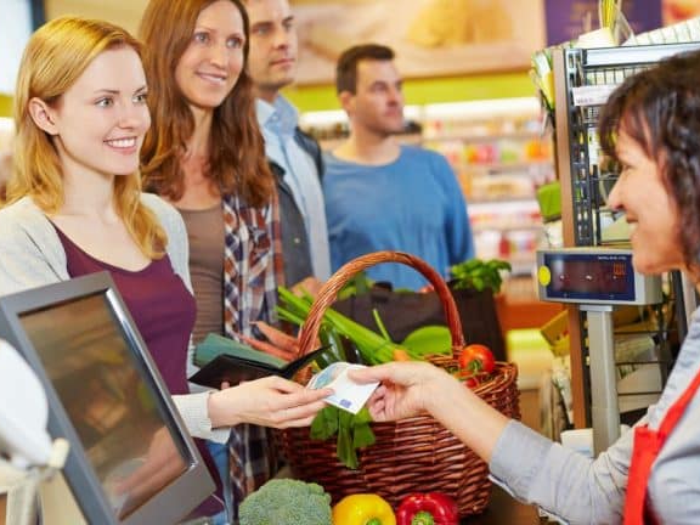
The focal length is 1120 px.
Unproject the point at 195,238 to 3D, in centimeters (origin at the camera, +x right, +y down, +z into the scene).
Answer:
(-42, -6, 304)

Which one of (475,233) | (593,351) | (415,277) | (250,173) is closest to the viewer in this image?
(593,351)

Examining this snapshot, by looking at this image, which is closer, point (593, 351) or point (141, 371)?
point (141, 371)

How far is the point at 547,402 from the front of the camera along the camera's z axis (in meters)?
3.41

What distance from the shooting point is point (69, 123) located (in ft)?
7.29

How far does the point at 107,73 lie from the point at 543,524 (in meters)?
1.22

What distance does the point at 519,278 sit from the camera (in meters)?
10.0

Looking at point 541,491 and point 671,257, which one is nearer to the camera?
point 671,257

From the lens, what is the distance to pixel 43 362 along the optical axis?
1.29 metres

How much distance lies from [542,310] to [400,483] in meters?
7.39

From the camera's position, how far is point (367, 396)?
194cm

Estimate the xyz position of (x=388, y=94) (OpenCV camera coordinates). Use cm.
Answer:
(17, -74, 494)

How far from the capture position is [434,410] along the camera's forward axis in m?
1.86

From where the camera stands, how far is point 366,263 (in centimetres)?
231

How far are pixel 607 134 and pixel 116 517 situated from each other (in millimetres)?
836

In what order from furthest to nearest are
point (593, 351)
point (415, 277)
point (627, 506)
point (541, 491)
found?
point (415, 277) → point (593, 351) → point (541, 491) → point (627, 506)

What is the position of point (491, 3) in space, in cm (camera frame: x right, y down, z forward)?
(126, -231, 995)

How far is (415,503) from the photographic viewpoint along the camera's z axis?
2.14 m

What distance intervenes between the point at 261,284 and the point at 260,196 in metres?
0.25

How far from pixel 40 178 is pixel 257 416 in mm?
657

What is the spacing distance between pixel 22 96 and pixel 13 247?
347mm

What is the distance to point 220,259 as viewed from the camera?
3.05 meters

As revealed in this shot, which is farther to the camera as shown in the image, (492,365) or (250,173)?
(250,173)
